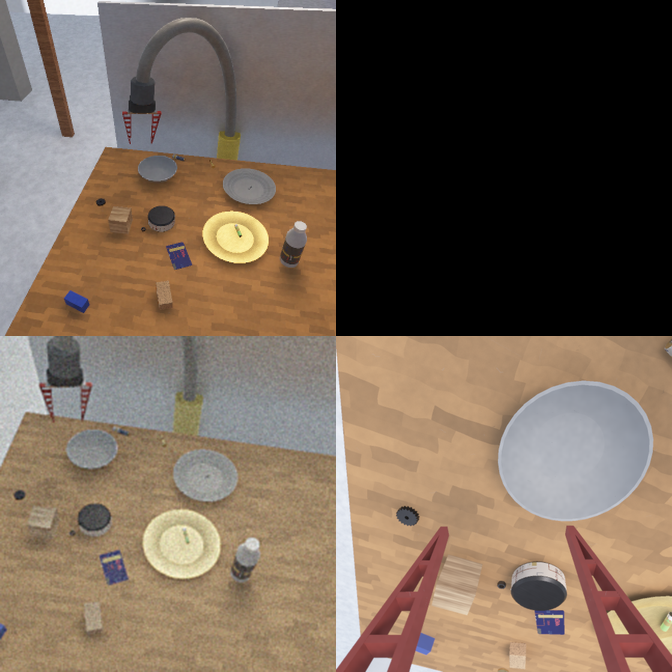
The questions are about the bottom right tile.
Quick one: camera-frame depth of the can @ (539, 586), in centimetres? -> Maybe 34.2 cm.
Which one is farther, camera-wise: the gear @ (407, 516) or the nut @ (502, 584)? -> The nut sits farther back.
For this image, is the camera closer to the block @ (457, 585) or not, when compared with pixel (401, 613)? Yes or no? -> yes
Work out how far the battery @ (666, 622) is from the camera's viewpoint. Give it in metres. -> The depth is 0.398 m.
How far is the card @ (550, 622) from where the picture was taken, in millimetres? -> Maybe 456 mm.
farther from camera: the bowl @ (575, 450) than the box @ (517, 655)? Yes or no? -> no
